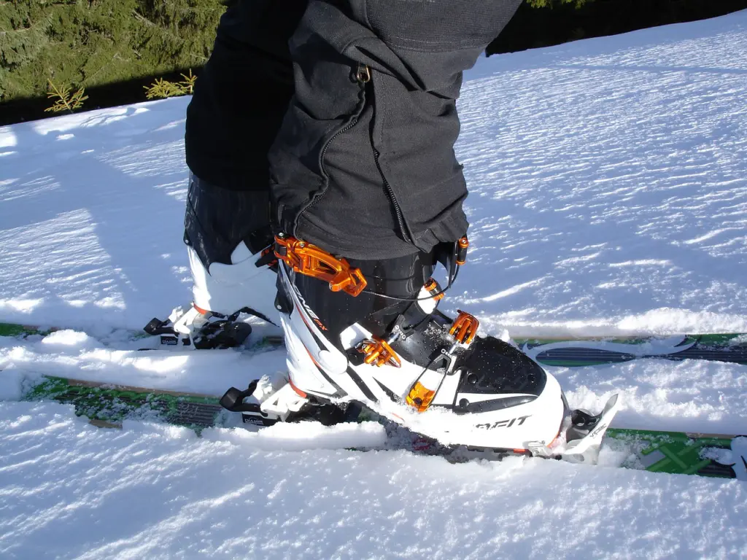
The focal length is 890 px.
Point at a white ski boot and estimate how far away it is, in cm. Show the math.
Position in the image: (416, 358)
Edges: (279, 292), (598, 444)
Apparent size = sqrt((598 - 279)**2 + (444 - 292)**2) = 353 px
Actual size ~ 38.0 cm
Distance from the camera = focal length * actual size / apparent size = 890 * 38.0 / 353 = 95.8 cm
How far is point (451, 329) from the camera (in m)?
0.95
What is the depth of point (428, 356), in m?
0.95
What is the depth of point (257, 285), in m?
1.15
